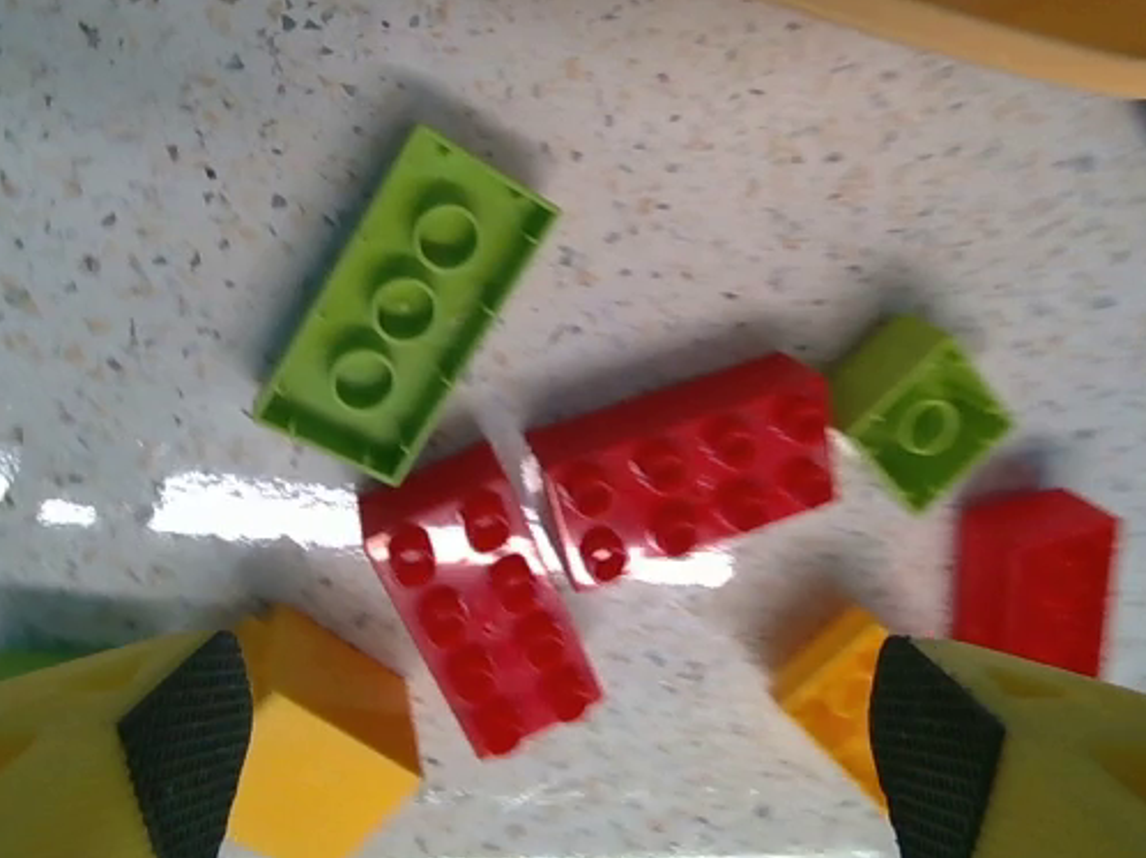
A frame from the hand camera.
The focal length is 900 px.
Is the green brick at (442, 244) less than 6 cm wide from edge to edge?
Yes
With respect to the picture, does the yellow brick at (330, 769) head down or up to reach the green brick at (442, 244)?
Up
